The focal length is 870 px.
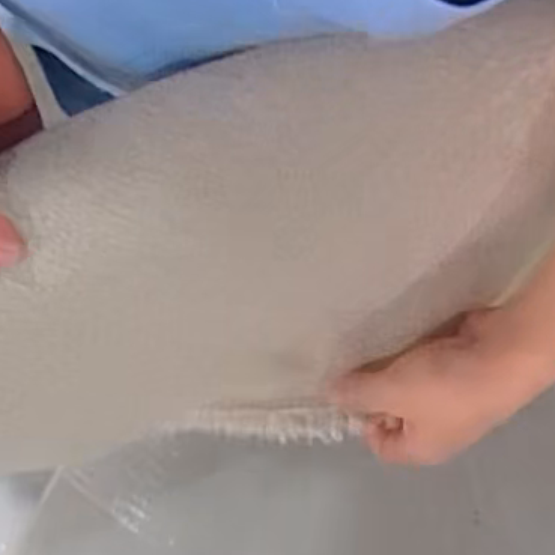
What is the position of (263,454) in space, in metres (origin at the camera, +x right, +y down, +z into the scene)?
(-0.009, 0.121, 0.619)

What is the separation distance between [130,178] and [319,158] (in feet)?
0.304

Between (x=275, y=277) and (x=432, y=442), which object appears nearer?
(x=275, y=277)

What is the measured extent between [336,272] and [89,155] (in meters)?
0.157

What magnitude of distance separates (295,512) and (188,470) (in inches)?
3.21

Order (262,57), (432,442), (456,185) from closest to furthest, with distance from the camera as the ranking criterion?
(262,57) < (456,185) < (432,442)

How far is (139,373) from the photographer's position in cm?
49.1

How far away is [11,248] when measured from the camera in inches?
15.94

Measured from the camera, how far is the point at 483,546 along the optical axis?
630 millimetres

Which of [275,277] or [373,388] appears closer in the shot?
[275,277]

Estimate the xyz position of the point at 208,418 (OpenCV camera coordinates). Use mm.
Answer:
(-46, 93, 595)

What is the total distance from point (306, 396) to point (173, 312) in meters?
0.152

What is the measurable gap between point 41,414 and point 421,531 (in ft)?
0.958

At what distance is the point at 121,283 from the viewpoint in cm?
43.5

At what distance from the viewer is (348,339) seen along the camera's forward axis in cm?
54.5

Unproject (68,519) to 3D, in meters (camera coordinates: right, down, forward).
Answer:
(-0.147, 0.169, 0.639)

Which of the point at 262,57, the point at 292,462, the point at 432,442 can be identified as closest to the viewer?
the point at 262,57

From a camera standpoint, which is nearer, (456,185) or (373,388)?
(456,185)

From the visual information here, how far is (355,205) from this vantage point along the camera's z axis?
45.2cm

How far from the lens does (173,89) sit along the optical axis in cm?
41.5

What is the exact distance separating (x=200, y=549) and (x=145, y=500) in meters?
0.053

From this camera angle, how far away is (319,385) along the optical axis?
0.575 m

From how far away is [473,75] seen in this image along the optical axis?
42.3cm
